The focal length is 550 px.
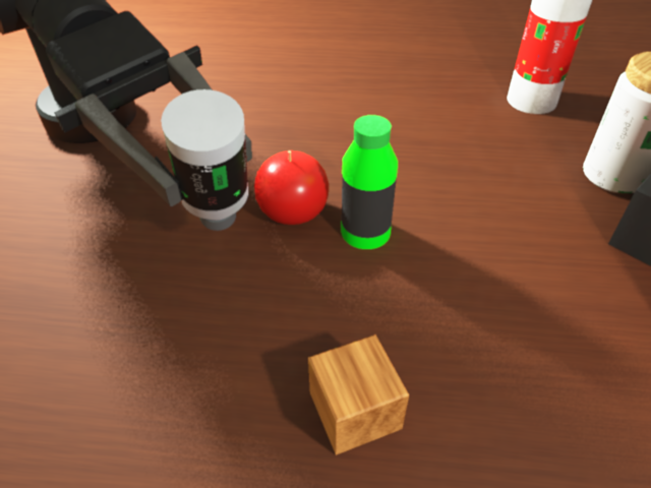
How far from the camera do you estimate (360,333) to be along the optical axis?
0.46 metres

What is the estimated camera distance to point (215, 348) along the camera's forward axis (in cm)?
44.8

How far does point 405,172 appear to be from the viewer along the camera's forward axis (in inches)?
23.75

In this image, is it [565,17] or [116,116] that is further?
[116,116]

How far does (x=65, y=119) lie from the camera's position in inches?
16.61

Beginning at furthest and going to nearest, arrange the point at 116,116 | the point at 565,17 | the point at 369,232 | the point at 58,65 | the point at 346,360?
the point at 116,116
the point at 565,17
the point at 369,232
the point at 58,65
the point at 346,360

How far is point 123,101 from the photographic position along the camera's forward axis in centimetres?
44.8

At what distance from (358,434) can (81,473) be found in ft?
0.63

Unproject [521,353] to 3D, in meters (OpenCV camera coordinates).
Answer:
(0.157, 0.088, 0.443)

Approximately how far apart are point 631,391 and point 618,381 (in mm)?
11

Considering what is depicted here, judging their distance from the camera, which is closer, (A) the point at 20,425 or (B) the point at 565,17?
(A) the point at 20,425

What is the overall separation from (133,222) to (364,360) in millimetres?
296

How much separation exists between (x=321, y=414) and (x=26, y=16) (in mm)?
408

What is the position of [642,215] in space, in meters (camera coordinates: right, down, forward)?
(0.278, -0.025, 0.485)

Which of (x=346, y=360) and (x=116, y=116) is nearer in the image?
(x=346, y=360)

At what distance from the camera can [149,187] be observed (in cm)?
58.9

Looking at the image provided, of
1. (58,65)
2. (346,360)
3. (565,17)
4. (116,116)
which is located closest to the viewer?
(346,360)

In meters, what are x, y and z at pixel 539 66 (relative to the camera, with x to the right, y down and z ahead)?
(0.247, -0.205, 0.639)

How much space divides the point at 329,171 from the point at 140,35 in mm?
236

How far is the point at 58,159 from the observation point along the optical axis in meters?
0.62

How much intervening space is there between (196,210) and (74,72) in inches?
5.73

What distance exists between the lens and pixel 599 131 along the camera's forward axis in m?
0.56

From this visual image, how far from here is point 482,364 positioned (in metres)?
0.44
